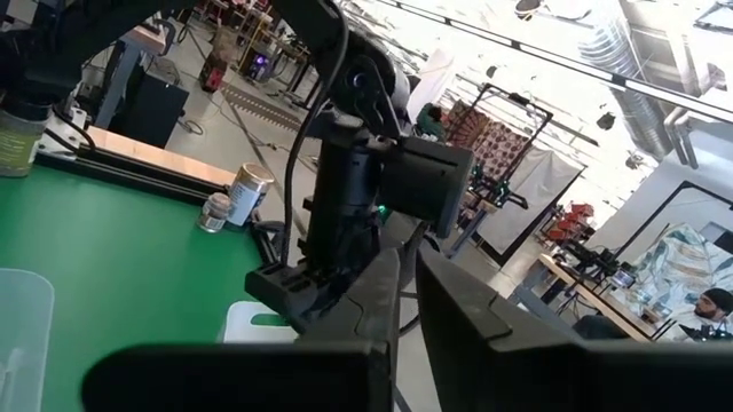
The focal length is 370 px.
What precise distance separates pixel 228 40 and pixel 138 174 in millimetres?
4444

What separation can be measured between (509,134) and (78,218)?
3799 mm

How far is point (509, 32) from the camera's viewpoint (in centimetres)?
450.1

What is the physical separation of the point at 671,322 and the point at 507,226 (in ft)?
7.075

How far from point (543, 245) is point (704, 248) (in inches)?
66.67

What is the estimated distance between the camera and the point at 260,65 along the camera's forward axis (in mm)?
4966

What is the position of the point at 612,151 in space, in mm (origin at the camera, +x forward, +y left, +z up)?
(4387, -2951, 617)

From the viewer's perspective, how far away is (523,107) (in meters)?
3.718

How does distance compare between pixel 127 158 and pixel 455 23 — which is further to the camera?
pixel 455 23

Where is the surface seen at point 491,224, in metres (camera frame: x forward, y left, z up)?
(4.833, -1.660, -0.279)

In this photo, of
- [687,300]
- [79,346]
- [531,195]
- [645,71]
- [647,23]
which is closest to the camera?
[79,346]

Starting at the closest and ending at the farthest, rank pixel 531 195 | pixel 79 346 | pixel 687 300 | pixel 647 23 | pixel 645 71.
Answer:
pixel 79 346 < pixel 687 300 < pixel 647 23 < pixel 645 71 < pixel 531 195

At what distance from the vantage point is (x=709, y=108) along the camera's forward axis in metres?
3.423

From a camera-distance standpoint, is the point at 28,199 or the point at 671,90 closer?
the point at 28,199

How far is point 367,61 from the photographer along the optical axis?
1.013ft

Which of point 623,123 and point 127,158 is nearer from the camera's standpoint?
point 127,158

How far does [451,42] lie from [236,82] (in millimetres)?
2893

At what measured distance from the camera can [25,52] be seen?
0.434 meters

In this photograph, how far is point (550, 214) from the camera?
468.1cm

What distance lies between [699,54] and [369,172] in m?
4.198

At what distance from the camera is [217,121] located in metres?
3.899

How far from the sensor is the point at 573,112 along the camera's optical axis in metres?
4.494

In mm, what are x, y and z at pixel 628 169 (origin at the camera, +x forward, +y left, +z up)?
(4348, -3116, 395)
